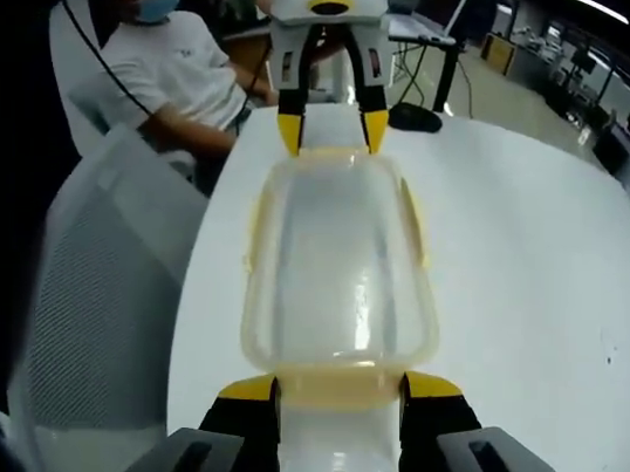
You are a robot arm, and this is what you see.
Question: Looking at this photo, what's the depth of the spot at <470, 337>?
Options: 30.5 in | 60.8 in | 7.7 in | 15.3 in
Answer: 7.7 in

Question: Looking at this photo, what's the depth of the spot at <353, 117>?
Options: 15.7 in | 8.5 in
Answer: 15.7 in

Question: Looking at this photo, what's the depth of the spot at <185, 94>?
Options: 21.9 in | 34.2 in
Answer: 21.9 in

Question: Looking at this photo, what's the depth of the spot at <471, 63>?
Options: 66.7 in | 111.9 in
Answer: 111.9 in

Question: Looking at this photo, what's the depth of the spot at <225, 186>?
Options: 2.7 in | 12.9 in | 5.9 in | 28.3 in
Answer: 12.9 in

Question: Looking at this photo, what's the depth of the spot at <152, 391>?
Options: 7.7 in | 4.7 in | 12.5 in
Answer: 7.7 in

